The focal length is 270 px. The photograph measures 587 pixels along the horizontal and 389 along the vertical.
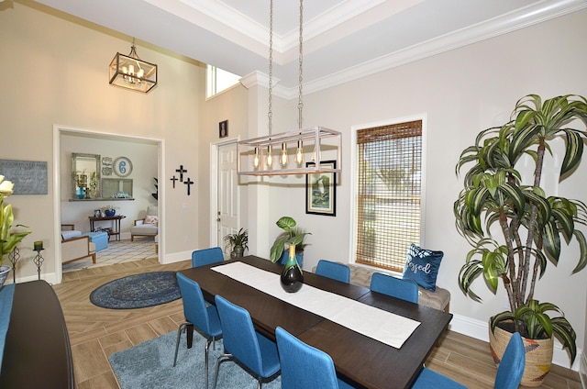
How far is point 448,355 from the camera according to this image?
2365 millimetres

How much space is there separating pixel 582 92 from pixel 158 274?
5.54 meters

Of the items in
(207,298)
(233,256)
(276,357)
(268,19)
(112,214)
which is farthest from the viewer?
(112,214)

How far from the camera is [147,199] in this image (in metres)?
8.07

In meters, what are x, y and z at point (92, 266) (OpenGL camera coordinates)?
(-3.70, -1.32, -4.89)

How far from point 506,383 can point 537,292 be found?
173cm

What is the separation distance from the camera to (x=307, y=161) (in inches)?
154

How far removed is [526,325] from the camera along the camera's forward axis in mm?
2004

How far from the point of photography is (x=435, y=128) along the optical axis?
280 cm

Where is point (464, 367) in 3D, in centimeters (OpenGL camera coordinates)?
(142, -144, -221)

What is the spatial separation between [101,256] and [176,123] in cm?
328

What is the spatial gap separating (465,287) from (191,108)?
17.5 feet

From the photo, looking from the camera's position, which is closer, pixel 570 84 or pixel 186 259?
pixel 570 84

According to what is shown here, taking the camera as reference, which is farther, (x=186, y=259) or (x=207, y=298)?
(x=186, y=259)

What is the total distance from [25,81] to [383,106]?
490 centimetres

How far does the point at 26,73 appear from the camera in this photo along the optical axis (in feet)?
12.2

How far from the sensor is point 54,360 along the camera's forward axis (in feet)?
2.96

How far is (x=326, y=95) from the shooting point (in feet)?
12.4

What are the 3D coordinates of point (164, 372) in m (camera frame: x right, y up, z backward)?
(-1.03, -1.43, -2.12)

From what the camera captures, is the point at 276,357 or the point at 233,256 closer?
the point at 276,357

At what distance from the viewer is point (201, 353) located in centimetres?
240

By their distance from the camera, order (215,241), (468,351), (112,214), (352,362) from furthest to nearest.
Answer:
(112,214), (215,241), (468,351), (352,362)

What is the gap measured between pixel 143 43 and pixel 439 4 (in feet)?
15.6
